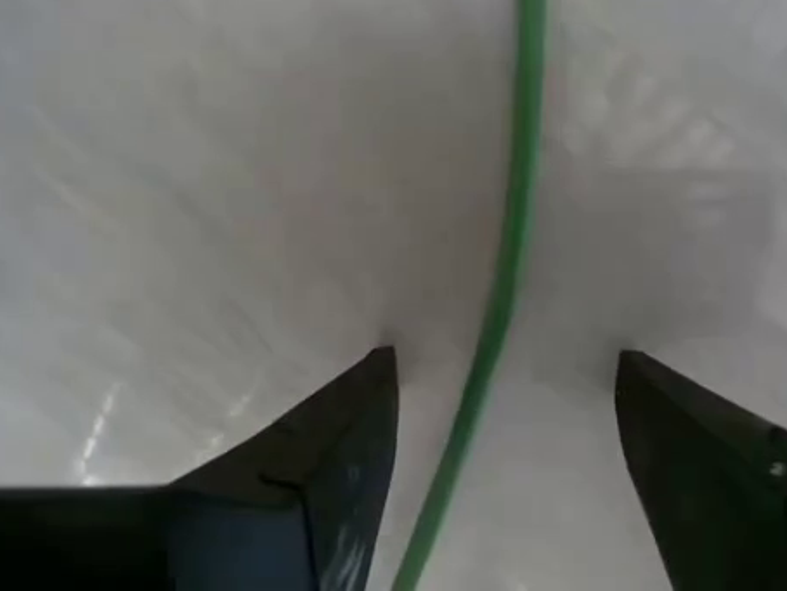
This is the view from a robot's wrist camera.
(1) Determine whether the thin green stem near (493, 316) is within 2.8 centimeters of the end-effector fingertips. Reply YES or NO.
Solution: YES
